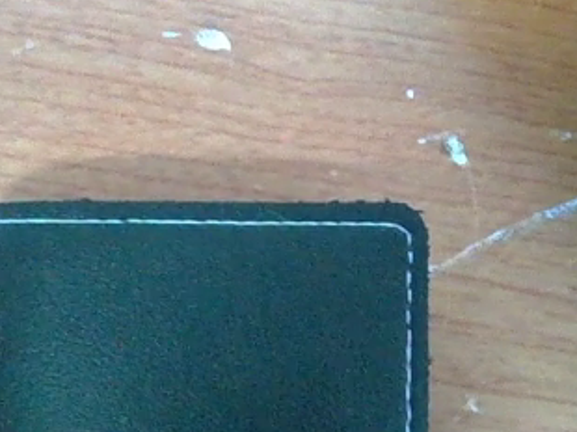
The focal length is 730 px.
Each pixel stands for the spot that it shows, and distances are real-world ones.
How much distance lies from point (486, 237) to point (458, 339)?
0.019 meters

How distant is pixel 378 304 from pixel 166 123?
55 millimetres

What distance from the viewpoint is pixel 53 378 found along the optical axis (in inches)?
4.15

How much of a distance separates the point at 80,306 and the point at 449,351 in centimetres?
6.4

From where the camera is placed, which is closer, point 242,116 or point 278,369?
point 278,369

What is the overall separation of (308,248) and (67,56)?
63mm

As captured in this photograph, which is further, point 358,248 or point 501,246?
point 501,246

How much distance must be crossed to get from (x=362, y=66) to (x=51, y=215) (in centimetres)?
6.2

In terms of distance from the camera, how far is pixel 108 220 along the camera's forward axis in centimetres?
10.9

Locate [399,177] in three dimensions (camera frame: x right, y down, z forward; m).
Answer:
(0.020, -0.007, 0.133)

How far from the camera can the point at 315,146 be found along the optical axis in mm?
134

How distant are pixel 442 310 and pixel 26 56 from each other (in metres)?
0.089

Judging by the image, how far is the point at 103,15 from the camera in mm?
139

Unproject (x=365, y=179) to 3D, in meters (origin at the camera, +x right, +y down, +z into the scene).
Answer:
(0.014, -0.006, 0.133)

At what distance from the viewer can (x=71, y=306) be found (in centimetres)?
10.7

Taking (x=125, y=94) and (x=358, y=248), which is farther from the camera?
(x=125, y=94)

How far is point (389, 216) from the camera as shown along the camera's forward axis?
0.352 feet

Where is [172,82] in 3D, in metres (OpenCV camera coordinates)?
(-0.021, -0.024, 0.137)

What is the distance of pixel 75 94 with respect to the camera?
137 millimetres

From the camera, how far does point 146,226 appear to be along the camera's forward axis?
108 millimetres

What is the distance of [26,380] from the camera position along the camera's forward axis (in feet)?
0.346
